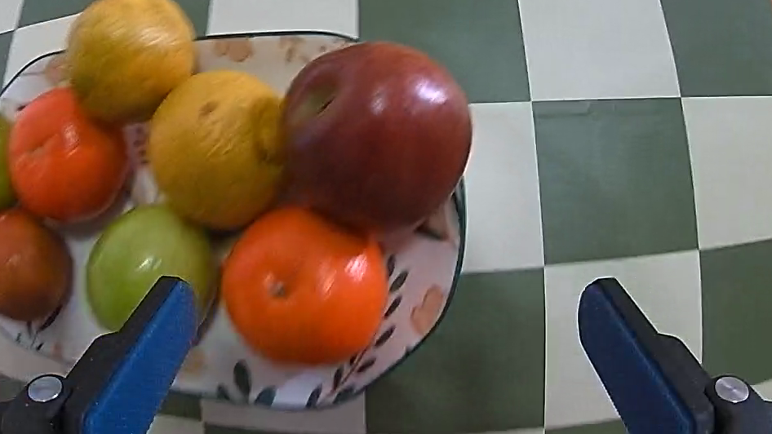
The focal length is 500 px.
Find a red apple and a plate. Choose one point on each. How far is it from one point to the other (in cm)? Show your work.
Red apple: pixel (375, 132), depth: about 14.9 cm
Plate: pixel (430, 305), depth: about 18.5 cm
Offset across the image: about 6.8 cm
Depth offset = 18.5 - 14.9 = 3.6 cm
Straight-line distance = sqrt(offset across the image^2 + depth offset^2) = sqrt(6.8^2 + 3.6^2) = 7.7 cm
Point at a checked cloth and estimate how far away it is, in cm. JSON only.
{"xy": [618, 96], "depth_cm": 22.3}
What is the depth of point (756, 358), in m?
0.18
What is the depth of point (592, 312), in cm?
10.5
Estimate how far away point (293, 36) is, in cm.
21.5
